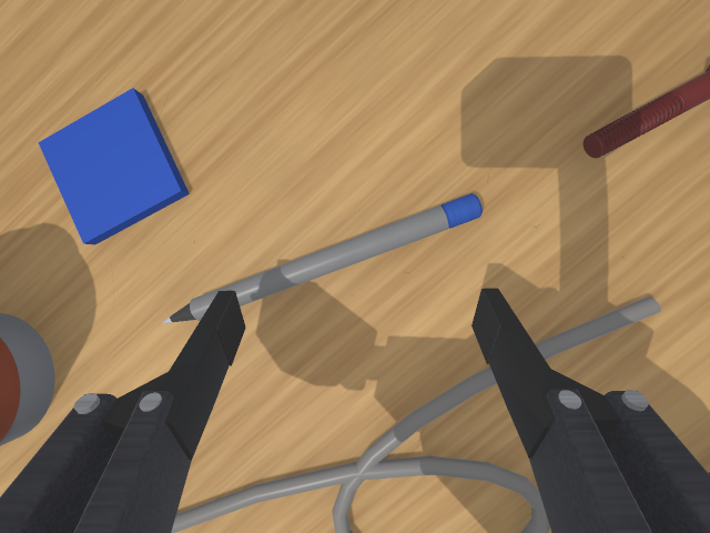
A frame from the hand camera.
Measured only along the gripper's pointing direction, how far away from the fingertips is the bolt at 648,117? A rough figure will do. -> 44 millimeters
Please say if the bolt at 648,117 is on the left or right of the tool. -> Right
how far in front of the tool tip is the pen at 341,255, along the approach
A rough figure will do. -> 24 millimeters
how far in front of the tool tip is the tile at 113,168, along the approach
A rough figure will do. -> 58 millimeters
